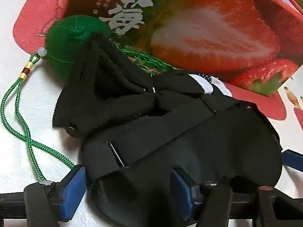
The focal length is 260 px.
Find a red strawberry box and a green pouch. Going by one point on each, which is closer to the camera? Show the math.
Red strawberry box: at (187, 14), depth ≈ 22.9 cm
Green pouch: at (72, 42), depth ≈ 17.8 cm
Compare the depths: 17.8 < 22.9
Closer: green pouch
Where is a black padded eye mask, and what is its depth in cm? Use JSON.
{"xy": [187, 149], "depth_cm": 18.6}
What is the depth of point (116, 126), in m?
0.167
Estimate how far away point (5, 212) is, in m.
0.088
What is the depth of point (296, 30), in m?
0.242
